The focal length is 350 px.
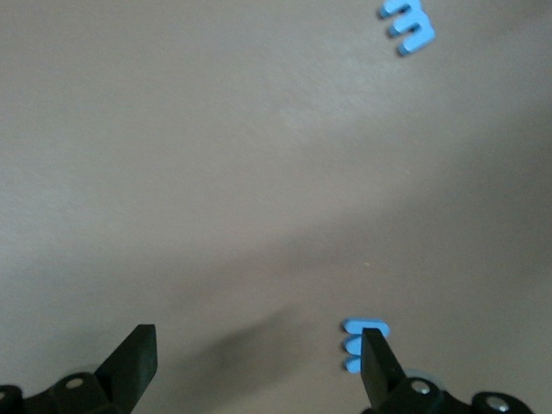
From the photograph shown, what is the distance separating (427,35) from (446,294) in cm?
18.6

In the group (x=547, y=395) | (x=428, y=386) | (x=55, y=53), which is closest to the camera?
(x=428, y=386)

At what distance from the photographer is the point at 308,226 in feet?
0.79

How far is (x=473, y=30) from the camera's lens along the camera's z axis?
24.6 cm

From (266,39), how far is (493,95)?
170 mm

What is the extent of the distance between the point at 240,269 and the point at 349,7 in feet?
0.62

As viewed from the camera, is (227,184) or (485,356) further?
(485,356)

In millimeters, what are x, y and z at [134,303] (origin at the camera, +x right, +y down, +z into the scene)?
(-93, 63, 227)

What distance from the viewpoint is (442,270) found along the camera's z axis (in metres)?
0.26

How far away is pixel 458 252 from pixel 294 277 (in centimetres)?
12.5

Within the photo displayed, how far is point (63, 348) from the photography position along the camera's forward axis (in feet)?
0.73

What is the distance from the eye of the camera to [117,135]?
21.9 centimetres

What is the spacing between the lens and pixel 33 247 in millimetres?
216

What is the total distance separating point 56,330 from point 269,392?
0.15 metres

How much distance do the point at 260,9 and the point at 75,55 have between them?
0.12 m

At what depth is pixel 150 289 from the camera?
228 mm

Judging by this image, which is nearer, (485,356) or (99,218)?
(99,218)

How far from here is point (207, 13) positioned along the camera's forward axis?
221 mm

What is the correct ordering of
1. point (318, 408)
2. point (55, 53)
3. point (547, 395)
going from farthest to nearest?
point (547, 395), point (318, 408), point (55, 53)

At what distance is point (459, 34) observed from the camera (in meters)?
0.24

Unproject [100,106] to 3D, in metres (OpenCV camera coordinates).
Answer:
(-0.108, -0.062, 0.216)

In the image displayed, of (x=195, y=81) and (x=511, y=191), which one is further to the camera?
(x=511, y=191)

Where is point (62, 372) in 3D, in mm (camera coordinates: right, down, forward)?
(-139, 107, 224)
